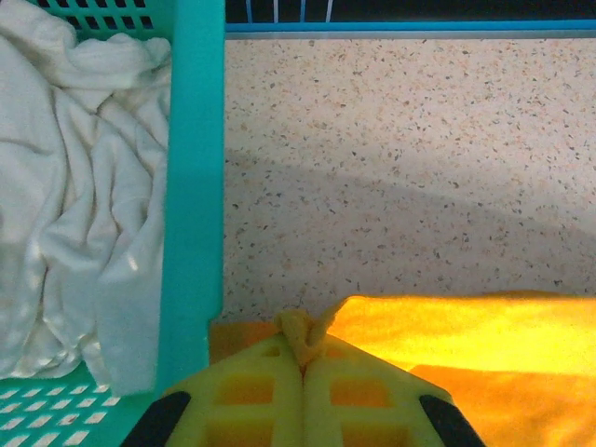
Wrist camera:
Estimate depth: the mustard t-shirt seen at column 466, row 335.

Somewhere near 7.1 inches.

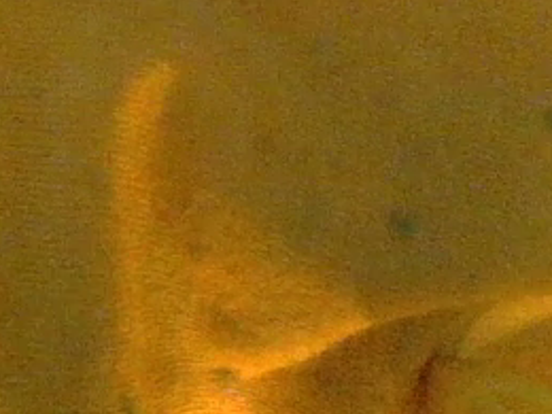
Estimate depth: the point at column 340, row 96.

Somewhere near 3.2 inches.

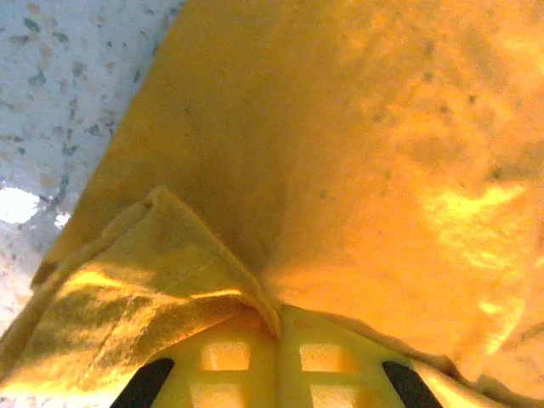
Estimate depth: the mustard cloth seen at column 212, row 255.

Somewhere near 3.5 inches.

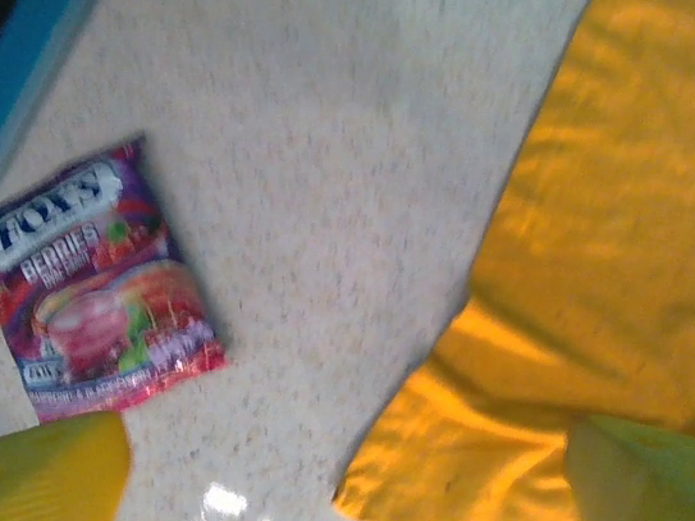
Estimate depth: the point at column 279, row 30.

Somewhere near 12.8 inches.

